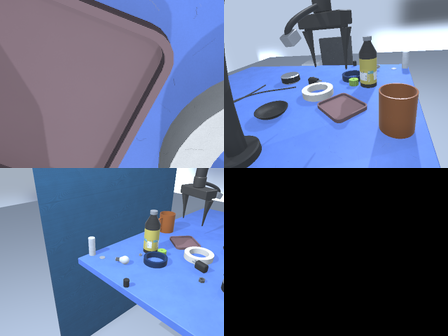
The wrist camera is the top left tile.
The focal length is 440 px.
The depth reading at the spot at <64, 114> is 24 cm.
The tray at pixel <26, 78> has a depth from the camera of 23 cm.
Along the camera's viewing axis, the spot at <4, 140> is 24 cm out.
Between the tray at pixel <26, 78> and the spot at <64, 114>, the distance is 3 cm.
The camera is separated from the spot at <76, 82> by 23 cm.
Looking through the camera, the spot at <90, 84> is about 23 cm away.
